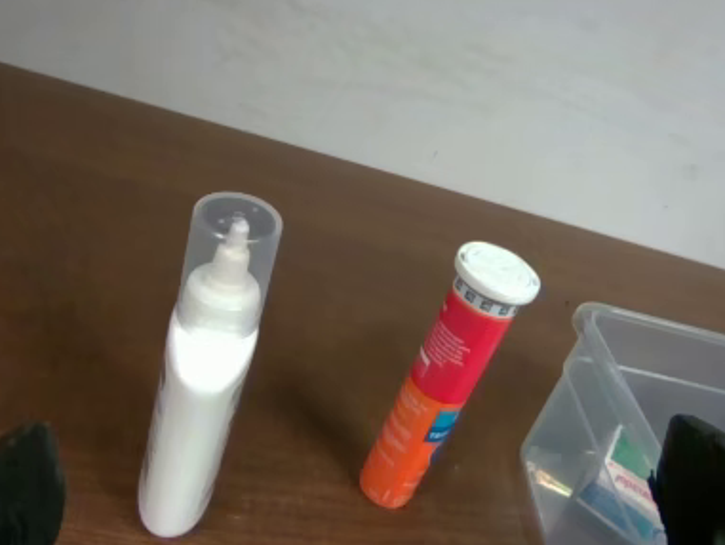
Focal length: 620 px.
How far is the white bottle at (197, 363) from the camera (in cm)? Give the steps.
True size ~ 2.6 cm
Edge pixels: (166, 357), (244, 374)
Size in the image = sqrt((244 - 166)**2 + (374 - 357)**2) = 80 px
Distance from the camera = focal length * true size / size in the image = 620 * 2.6 / 80 = 20.1 cm
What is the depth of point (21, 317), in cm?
32.2
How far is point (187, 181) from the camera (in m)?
0.493
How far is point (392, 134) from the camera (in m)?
0.620
